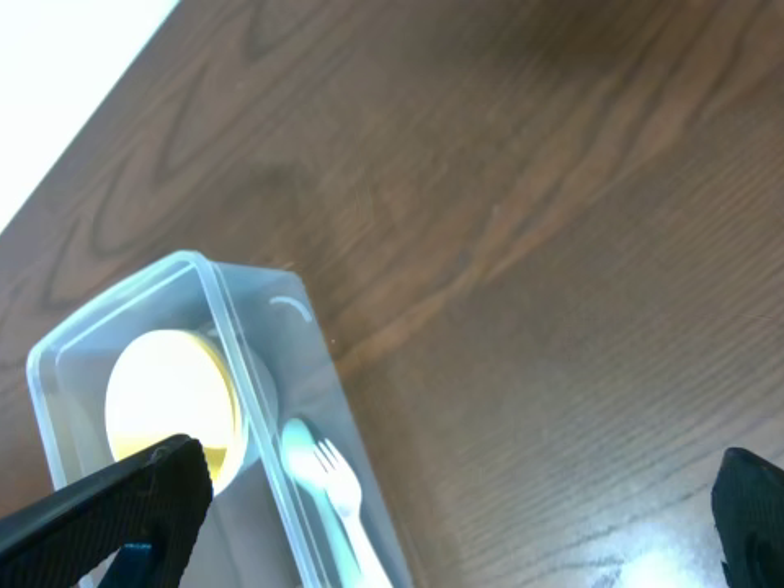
The gripper needs to line up with the fork near 340,479; what side-to-side move does that take?
About 8.2 cm left, I think.

For the container near 271,538, what's the left/right correction for the gripper?
Should be 14.1 cm left.

Would the hand remain short of the fork near 340,479 following a 50 cm forward move along its axis? (yes/no)
No.

